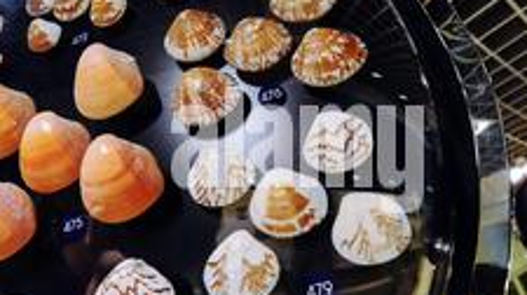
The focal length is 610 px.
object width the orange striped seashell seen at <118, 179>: 4.5 cm
